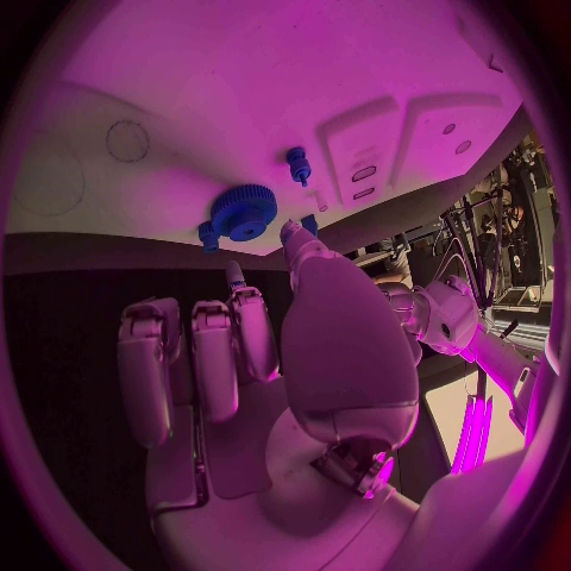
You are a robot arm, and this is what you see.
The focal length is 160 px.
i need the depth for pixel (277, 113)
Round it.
Seen from the camera, pixel (277, 113) lies at a depth of 7 cm.
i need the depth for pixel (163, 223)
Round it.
Seen from the camera, pixel (163, 223) lies at a depth of 11 cm.
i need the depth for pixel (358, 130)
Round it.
Seen from the camera, pixel (358, 130) lies at a depth of 7 cm.
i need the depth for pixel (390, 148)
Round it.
Seen from the camera, pixel (390, 148) lies at a depth of 9 cm.
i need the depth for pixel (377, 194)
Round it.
Seen from the camera, pixel (377, 194) lies at a depth of 16 cm.
